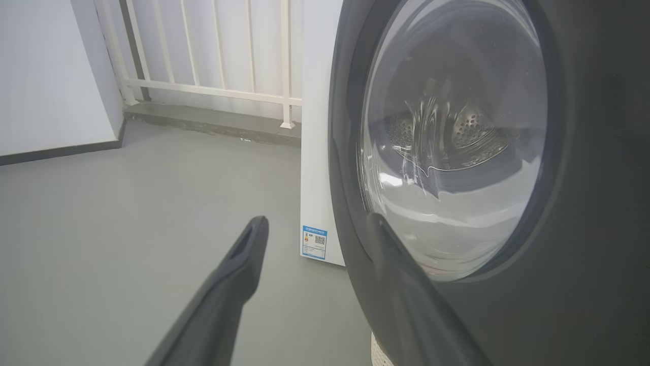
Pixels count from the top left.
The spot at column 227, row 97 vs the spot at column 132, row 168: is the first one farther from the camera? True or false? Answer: True.
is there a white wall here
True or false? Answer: True.
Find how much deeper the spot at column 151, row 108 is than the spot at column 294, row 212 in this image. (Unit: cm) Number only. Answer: 46.8
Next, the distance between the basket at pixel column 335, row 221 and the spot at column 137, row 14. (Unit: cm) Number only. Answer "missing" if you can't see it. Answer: missing
